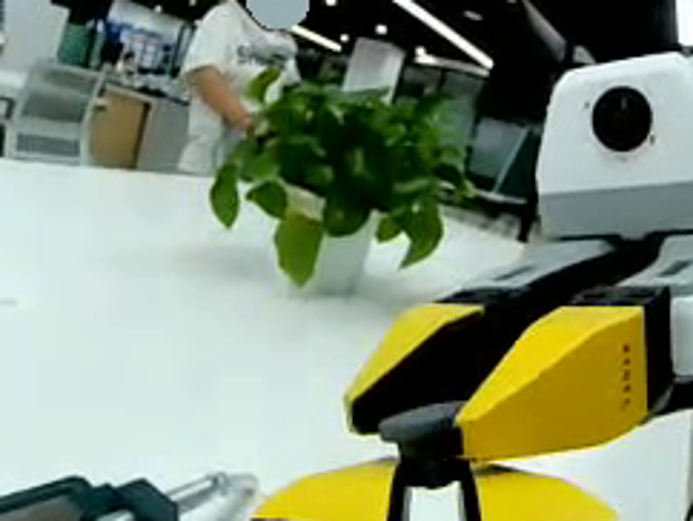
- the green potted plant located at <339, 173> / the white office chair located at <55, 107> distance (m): 2.775
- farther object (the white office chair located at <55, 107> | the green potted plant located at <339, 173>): white office chair
